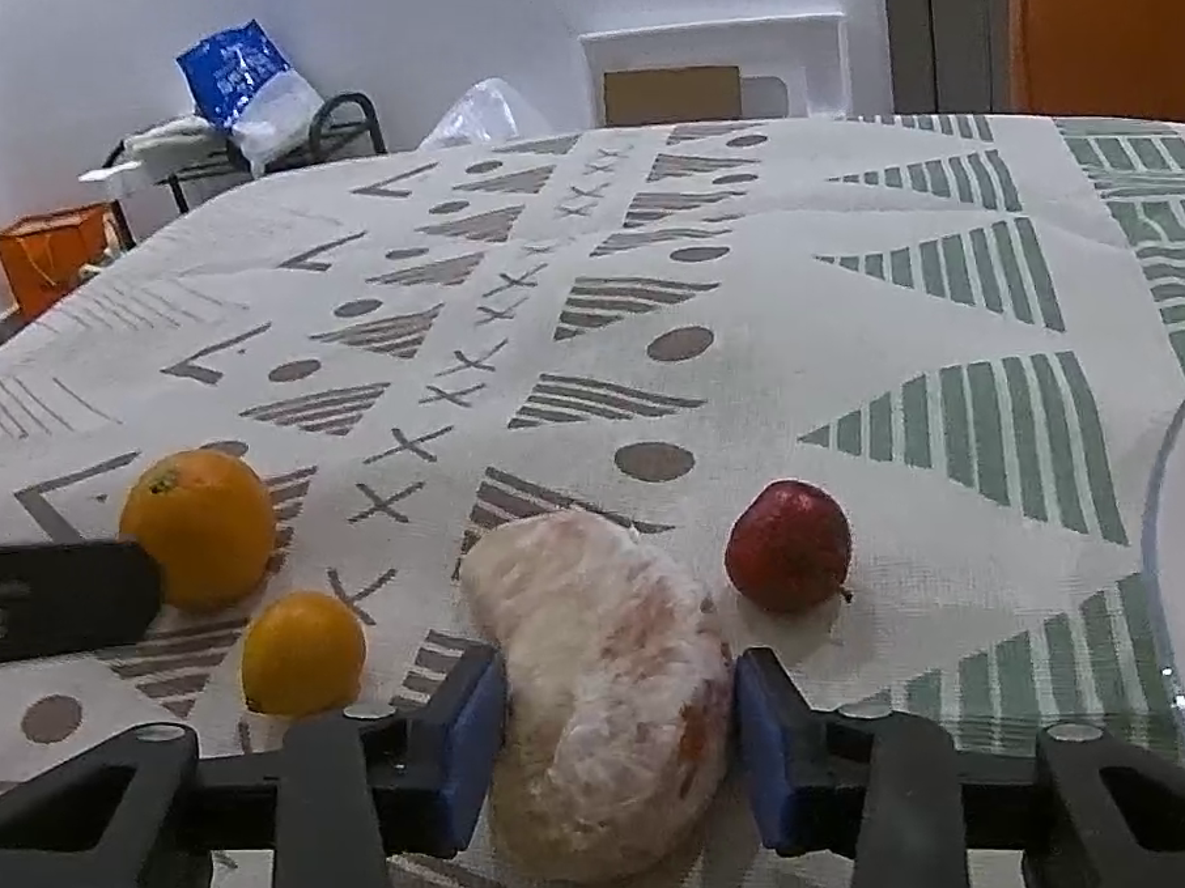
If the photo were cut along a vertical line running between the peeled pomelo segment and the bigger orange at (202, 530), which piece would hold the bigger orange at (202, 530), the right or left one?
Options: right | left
left
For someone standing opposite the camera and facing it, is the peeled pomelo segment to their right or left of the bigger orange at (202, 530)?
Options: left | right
left
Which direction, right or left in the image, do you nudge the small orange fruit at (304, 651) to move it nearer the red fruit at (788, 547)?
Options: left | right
right
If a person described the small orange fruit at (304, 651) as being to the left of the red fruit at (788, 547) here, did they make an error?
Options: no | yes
no
